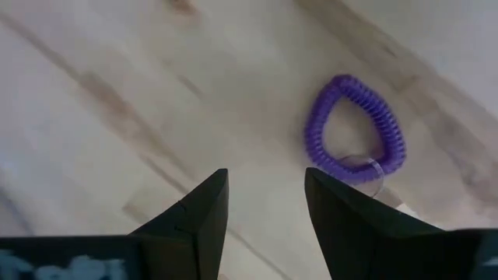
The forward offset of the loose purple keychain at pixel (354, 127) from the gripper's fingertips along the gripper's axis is 0.023m.
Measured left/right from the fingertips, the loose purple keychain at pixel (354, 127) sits 0.042m to the right.
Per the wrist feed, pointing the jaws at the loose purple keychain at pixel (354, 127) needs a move up.
